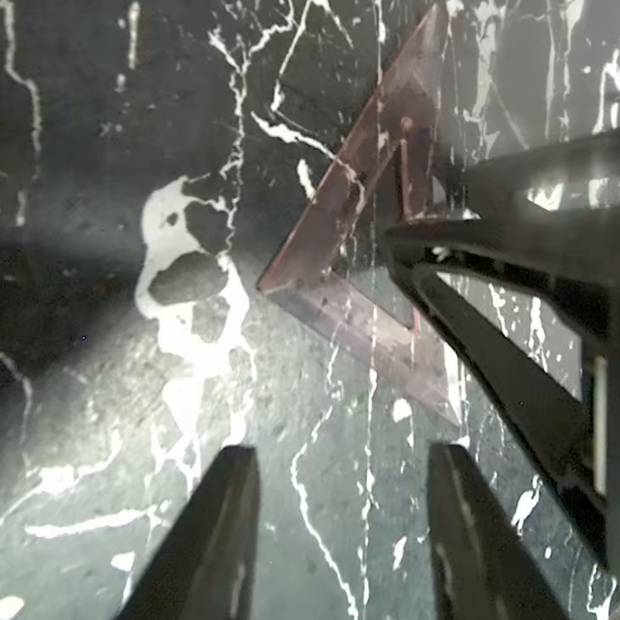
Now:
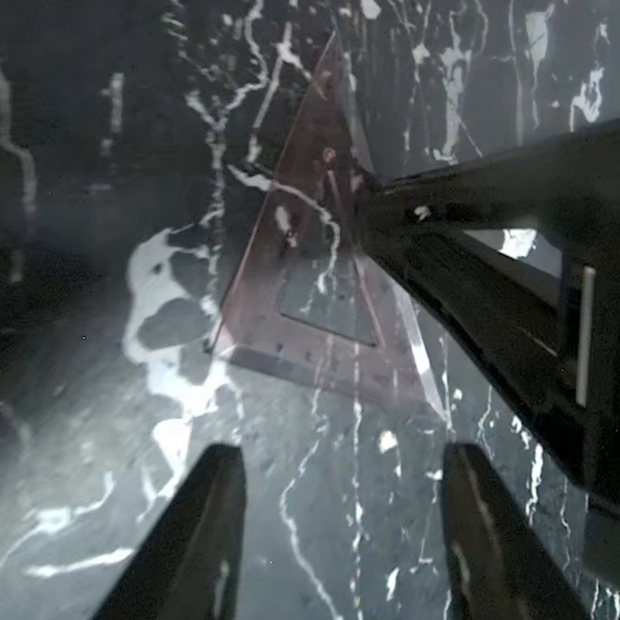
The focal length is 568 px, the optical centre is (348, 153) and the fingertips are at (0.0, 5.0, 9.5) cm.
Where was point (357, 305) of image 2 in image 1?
[377, 270]
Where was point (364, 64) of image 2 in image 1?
[396, 13]
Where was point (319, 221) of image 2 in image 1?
[343, 178]
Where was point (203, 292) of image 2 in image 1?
[219, 246]
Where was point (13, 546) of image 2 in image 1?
[14, 505]
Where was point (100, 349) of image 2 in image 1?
[109, 302]
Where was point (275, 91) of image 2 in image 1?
[302, 35]
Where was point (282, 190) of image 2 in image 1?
[305, 143]
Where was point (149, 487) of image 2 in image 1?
[157, 448]
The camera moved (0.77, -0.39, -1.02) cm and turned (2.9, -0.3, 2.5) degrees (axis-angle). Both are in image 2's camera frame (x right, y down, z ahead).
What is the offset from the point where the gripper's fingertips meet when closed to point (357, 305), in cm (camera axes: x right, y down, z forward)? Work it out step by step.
Same point in image 1: (377, 270)
Lens distortion: small
With the camera's turn undone = (377, 270) rotated by (-2.9, 0.3, -2.5) degrees = (386, 299)
Shift in x = 386 - 357 = 29 px
Pixels from centre = 386 - 348 = 38 px
Depth = (focal length * move right - pixels from centre * move ahead) / shift = (568 * 0.77 - 38 * (-1.02)) / 29 = (437.36 - (-38.76)) / 29 = 476.12 / 29 = 16.4 cm
Right of the camera: about 0.3 cm
Down from the camera: about 4.1 cm
From the fingertips = (right, down, depth) - fingertips = (0.3, 4.1, 16.4) - (0.0, 5.0, 9.5) = (0.3, -0.9, 6.9) cm
Would the fingertips close on that exact spot? no
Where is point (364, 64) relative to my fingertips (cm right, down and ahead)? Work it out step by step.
Same point in image 1: (396, 13)
Lens distortion: small
With the camera's turn undone = (396, 13) rotated by (-2.9, 0.3, -2.5) degrees = (393, 41)
Shift in x = 393 - 364 = 29 px
Pixels from centre = 393 - 348 = 45 px
Depth = (focal length * move right - pixels from centre * move ahead) / shift = (568 * 0.77 - 45 * (-1.02)) / 29 = (437.36 - (-45.9)) / 29 = 483.26 / 29 = 16.7 cm
Right of the camera = (x - centre x) * depth / focal length = (364 - 348) * 16.7 / 568 = 0.5 cm
Down from the camera = (y - centre y) * depth / focal length = (64 - 153) * 16.7 / 568 = -2.6 cm
From the fingertips = (right, down, depth) - fingertips = (0.5, -2.6, 16.7) - (0.0, 5.0, 9.5) = (0.5, -7.6, 7.2) cm
Would the fingertips close on that exact spot? no
